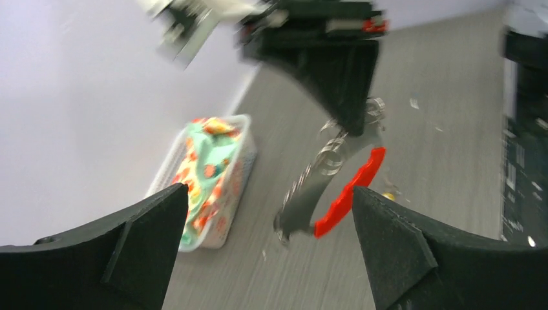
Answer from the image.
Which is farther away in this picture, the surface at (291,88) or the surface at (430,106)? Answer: surface at (291,88)
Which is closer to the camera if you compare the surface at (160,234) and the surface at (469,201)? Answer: surface at (160,234)
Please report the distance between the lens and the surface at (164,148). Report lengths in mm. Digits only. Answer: 777
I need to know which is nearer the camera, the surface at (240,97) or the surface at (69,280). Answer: surface at (69,280)
